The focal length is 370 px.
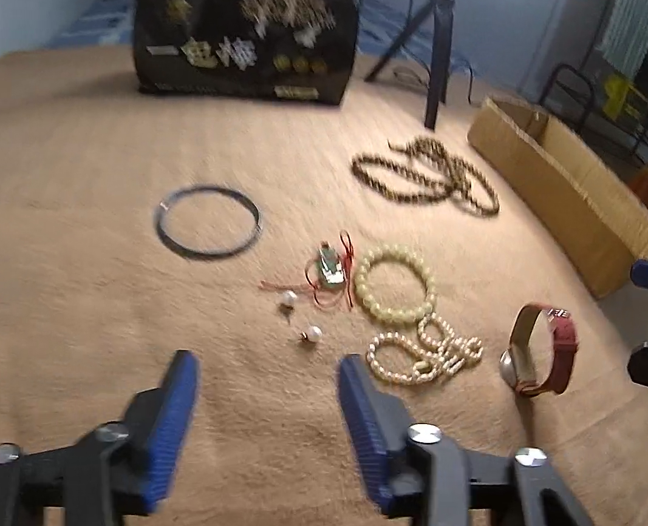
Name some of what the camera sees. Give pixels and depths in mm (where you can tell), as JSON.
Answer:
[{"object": "red-strap watch", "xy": [542, 351], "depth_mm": 241}, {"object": "pearl necklace", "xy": [419, 361]}, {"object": "pale green bead bracelet", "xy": [359, 282]}]

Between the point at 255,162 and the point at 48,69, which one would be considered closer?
the point at 255,162

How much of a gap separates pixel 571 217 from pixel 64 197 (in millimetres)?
441

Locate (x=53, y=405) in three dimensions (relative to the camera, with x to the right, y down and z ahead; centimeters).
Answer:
(-13.1, 7.2, 13.9)

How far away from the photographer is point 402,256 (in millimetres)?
259

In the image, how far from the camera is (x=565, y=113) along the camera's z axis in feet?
6.551

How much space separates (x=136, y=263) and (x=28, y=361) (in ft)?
0.293

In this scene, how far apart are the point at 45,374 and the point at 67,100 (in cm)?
31.6

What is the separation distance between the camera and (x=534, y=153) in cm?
32.7

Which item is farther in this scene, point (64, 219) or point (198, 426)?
point (64, 219)

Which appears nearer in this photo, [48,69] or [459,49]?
[48,69]

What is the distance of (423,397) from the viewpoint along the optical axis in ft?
0.648

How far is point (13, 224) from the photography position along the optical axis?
19.5 centimetres

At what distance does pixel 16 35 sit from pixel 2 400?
0.612 metres

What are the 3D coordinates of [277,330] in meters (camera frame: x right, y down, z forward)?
(-0.025, 0.037, 0.202)

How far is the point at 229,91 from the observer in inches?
14.19

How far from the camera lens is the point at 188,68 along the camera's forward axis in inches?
13.05

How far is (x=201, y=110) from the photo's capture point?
1.103ft
